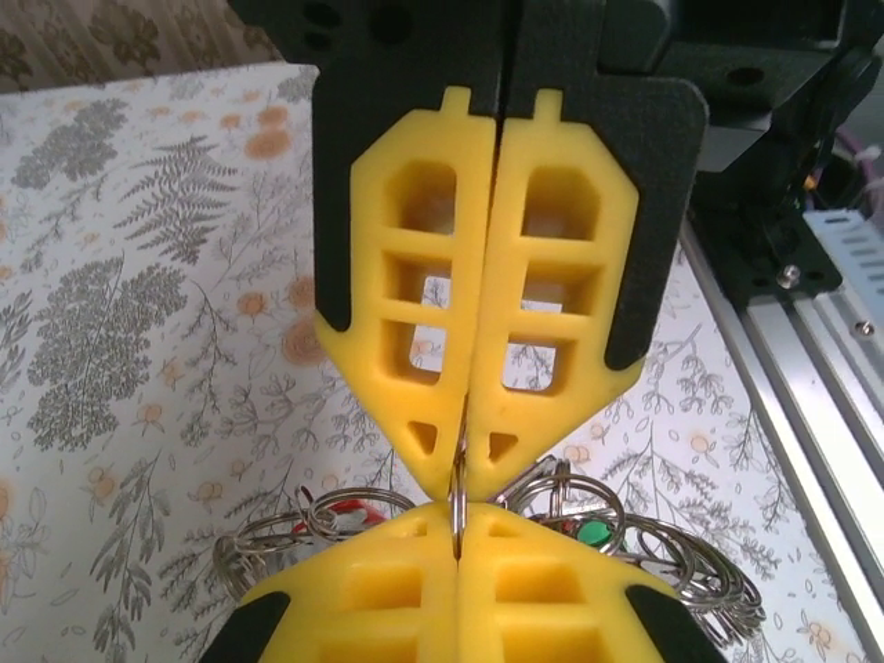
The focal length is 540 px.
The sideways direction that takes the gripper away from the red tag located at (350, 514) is right.
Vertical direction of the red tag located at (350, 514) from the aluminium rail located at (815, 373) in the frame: down
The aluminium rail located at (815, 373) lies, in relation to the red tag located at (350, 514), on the right side of it in the image.
